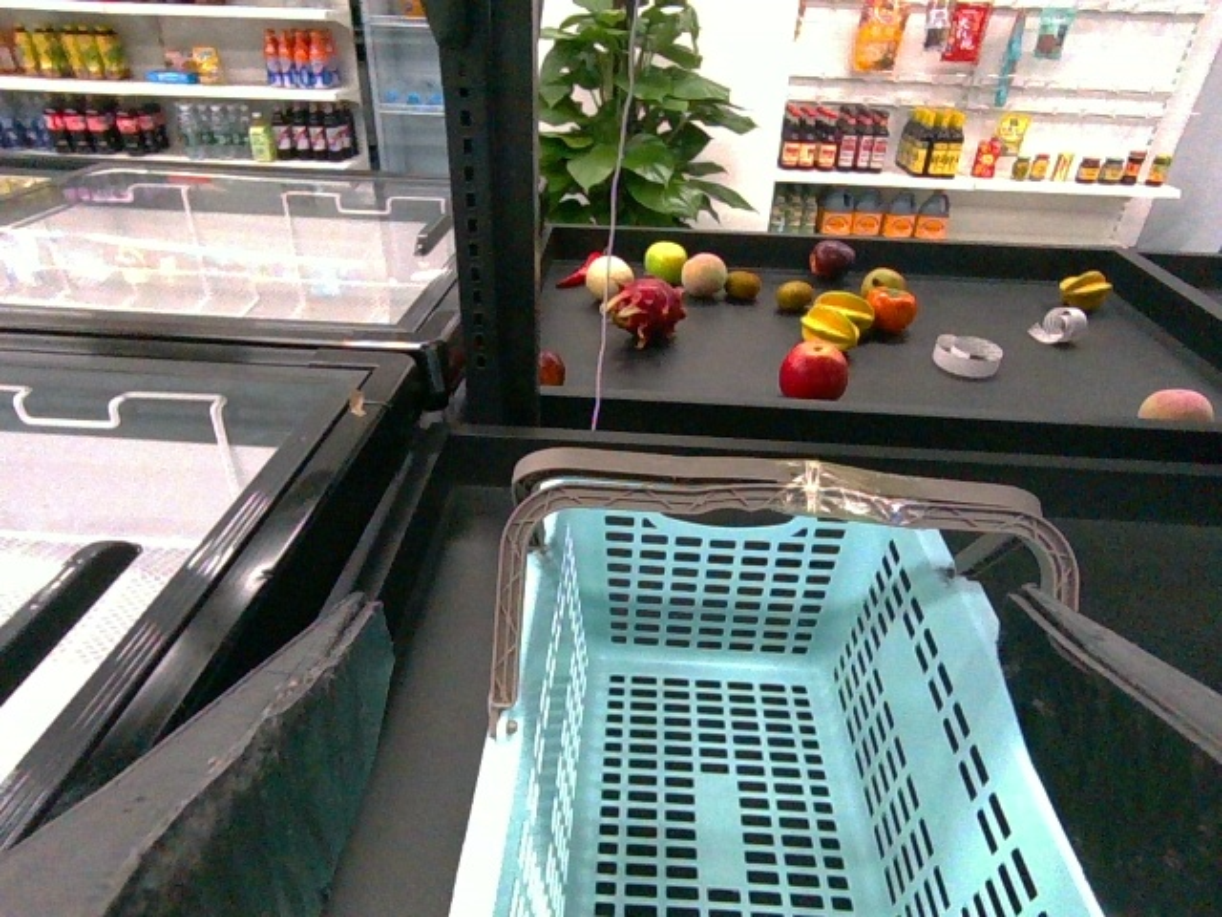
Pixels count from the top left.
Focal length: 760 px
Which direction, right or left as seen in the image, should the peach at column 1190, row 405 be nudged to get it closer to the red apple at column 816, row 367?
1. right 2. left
2.
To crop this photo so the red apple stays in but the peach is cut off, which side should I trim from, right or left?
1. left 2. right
2.
